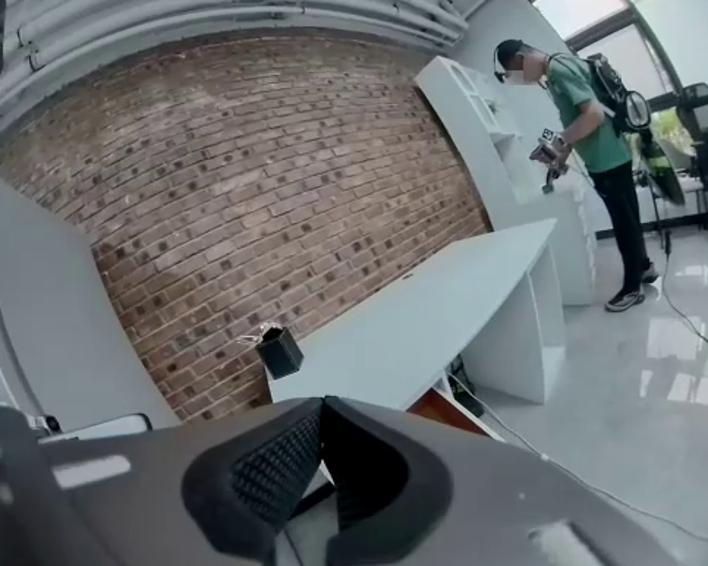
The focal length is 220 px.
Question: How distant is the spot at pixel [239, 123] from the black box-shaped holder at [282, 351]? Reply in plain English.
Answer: It comes to 98.8 centimetres.

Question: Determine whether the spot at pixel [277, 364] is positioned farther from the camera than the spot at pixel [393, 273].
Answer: no

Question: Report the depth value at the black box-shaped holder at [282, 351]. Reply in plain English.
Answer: 57.2 centimetres from the camera.

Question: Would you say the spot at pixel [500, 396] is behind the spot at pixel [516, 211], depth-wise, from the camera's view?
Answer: no

